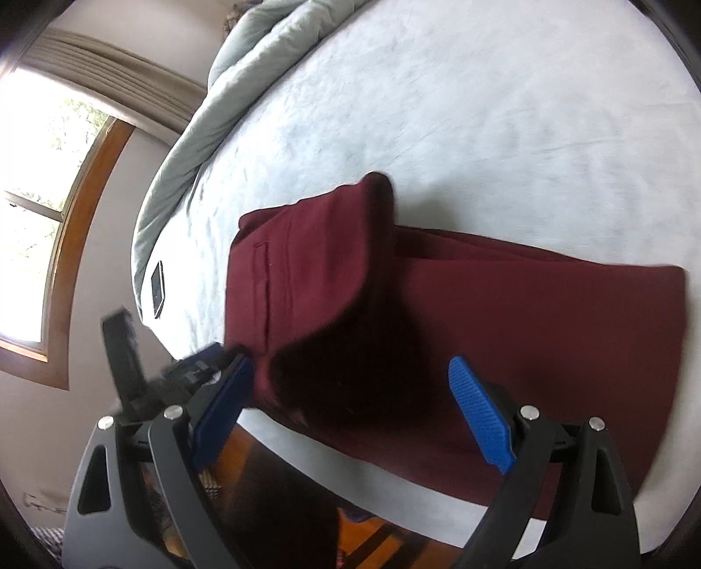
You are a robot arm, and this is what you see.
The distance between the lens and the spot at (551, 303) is 0.121 meters.
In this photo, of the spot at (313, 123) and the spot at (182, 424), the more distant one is the spot at (313, 123).
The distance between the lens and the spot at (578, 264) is 0.114 meters.
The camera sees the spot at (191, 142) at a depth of 0.552 meters.
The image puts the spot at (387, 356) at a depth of 0.175 meters.
